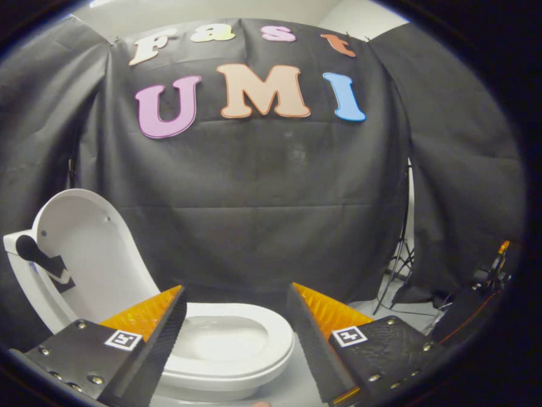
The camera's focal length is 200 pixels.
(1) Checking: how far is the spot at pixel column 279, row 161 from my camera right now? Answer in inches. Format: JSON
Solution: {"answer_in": 31.0}
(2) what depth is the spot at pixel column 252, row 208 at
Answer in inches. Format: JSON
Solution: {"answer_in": 31.2}
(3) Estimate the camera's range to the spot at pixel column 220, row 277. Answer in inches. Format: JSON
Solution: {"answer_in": 31.3}
